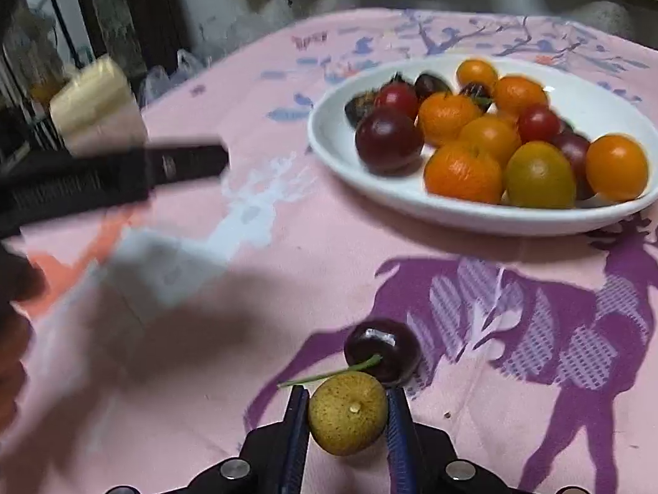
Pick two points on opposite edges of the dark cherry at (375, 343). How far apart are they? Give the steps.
True size ≈ 2.8 cm
Opposite edges: (352, 330), (416, 367)
Size in the image = sqrt((416 - 352)^2 + (367 - 330)^2) = 74 px
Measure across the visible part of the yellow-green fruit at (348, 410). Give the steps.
True size ≈ 2.6 cm
Opposite edges: (348, 372), (348, 455)
Size in the image = 455 - 372 = 83 px
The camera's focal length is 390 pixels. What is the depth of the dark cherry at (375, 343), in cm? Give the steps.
Depth = focal length * true size / size in the image = 390 * 2.8 / 74 = 14.8 cm
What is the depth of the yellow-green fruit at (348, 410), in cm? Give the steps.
Depth = focal length * true size / size in the image = 390 * 2.6 / 83 = 12.2 cm
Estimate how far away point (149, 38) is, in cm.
113.1
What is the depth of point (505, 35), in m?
0.40
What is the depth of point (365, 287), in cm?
18.7
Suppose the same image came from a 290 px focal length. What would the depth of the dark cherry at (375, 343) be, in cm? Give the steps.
Depth = focal length * true size / size in the image = 290 * 2.8 / 74 = 11.0 cm
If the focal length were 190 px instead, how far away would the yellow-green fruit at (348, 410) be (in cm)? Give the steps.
Depth = focal length * true size / size in the image = 190 * 2.6 / 83 = 6.0 cm
